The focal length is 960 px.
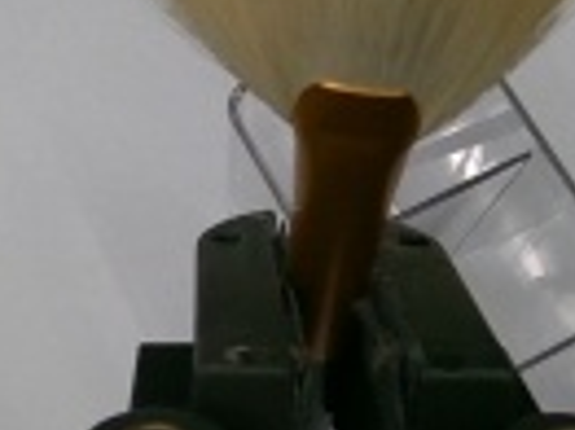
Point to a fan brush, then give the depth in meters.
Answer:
(353, 2), 0.077 meters

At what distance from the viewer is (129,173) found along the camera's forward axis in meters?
0.321

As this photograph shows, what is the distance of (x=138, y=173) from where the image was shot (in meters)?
0.321

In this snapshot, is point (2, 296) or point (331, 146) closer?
point (331, 146)

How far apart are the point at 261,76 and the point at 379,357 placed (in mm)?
26

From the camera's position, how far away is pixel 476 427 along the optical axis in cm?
7.5

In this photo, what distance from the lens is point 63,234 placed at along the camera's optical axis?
31.2 centimetres

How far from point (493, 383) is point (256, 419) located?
0.061ft

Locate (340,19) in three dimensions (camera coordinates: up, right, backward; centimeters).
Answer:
(1.6, 0.4, -7.8)

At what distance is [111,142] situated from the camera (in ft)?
1.063

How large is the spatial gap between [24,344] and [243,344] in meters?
0.235

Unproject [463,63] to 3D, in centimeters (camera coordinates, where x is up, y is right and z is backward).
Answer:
(1.2, 1.4, -8.0)

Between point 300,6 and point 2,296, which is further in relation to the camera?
point 2,296

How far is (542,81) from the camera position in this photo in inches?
13.63

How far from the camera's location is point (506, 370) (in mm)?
76

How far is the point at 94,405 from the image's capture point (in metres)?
0.294
